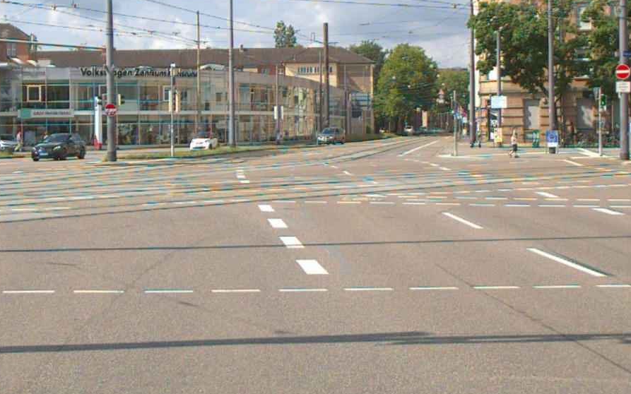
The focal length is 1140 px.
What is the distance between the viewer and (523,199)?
26.0m

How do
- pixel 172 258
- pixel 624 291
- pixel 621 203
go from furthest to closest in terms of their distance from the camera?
pixel 621 203
pixel 172 258
pixel 624 291

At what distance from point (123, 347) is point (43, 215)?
13.0 m

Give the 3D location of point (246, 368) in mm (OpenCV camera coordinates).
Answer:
(-466, 1105, 7775)

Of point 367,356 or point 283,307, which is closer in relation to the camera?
point 367,356

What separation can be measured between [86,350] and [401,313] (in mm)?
3203

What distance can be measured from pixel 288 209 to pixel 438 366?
14.5m

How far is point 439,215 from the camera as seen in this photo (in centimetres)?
2156

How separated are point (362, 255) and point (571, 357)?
22.8 ft

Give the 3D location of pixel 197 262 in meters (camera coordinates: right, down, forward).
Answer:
(-1.48, 0.78, 14.27)

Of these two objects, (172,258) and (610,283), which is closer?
(610,283)

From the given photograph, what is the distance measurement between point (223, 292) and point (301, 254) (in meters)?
3.79

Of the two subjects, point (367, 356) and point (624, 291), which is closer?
point (367, 356)

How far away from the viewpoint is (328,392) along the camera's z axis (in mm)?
7110

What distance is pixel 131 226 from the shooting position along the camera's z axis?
18.8m

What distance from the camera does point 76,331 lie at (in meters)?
9.10

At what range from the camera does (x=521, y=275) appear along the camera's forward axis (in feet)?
44.0

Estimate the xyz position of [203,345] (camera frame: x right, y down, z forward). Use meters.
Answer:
(-0.84, 1.06, 8.56)

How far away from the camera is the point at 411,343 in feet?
29.0

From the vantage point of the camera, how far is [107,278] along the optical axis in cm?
1256

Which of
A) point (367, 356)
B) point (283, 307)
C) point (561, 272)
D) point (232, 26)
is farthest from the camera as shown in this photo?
point (232, 26)

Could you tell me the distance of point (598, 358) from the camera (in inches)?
326

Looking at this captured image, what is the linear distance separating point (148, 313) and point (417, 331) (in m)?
2.41
